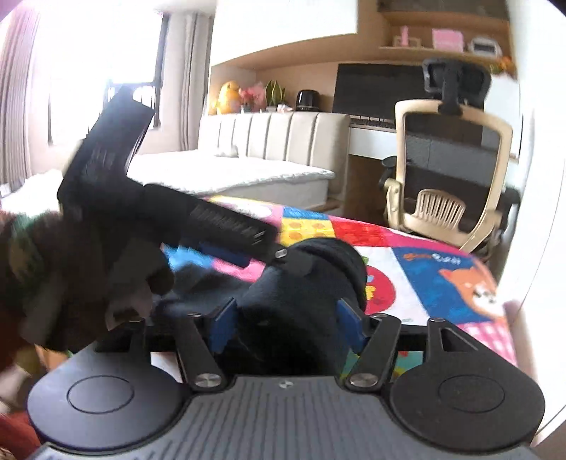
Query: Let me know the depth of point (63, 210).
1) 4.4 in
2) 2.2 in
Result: 1
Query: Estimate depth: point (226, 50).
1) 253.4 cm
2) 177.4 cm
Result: 2
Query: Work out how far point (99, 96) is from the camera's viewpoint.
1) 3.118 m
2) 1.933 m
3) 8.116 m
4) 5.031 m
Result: 2
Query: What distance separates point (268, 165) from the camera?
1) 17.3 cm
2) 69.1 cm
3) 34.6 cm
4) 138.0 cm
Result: 4
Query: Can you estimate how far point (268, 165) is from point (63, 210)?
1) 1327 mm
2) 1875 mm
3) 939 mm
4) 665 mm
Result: 1
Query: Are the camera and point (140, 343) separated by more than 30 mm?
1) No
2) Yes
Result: 2
